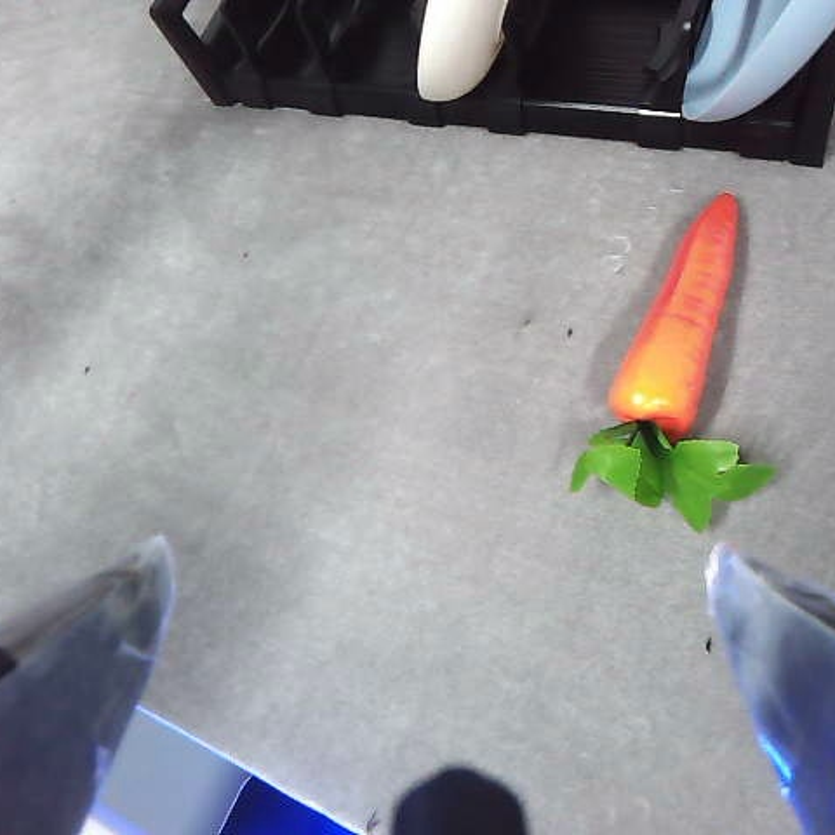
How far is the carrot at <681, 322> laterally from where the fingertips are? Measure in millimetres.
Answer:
Right by 109mm
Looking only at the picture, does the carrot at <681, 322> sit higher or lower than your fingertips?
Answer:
Higher
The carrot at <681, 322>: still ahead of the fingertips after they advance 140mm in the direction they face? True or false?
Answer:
True
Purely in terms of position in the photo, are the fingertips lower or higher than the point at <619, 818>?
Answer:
Higher
